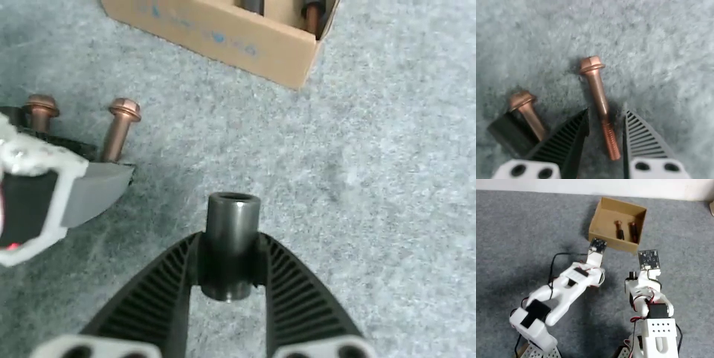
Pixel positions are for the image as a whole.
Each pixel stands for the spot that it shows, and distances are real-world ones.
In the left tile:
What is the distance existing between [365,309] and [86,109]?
0.22 meters

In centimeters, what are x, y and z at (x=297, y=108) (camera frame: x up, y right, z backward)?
(4.9, 3.5, -23.2)

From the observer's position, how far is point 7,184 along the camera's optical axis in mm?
118

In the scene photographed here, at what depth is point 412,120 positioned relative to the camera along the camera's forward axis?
0.759ft

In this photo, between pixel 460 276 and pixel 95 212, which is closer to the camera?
pixel 95 212

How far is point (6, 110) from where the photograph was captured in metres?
0.21

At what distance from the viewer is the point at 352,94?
0.24 metres

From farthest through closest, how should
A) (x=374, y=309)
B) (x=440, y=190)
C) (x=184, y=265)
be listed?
(x=440, y=190) → (x=374, y=309) → (x=184, y=265)

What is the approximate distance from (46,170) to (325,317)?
0.11 m

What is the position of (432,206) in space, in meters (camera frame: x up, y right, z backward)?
(-0.018, 0.118, -0.214)

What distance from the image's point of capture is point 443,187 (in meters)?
0.22

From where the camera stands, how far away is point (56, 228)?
0.14 m

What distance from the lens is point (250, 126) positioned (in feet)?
0.74

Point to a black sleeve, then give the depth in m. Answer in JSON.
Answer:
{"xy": [232, 220], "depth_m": 0.113}

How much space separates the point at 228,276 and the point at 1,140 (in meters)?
0.10

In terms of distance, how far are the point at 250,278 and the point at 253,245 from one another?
12 mm

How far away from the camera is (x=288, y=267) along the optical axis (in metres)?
0.10

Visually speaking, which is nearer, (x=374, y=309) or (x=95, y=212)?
(x=95, y=212)
